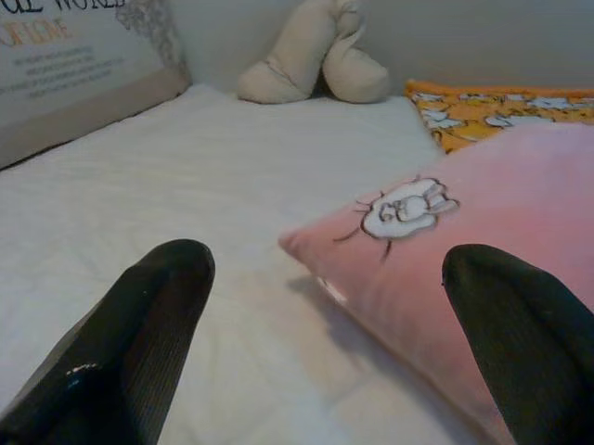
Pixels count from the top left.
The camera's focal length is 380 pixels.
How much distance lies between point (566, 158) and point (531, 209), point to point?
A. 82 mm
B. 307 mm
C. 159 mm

A

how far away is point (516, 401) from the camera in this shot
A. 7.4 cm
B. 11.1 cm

A

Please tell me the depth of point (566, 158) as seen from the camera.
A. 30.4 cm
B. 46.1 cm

A

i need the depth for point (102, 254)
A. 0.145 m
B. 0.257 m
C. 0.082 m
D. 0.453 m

D

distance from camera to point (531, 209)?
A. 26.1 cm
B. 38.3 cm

A

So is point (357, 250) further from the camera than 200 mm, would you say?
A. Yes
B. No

A

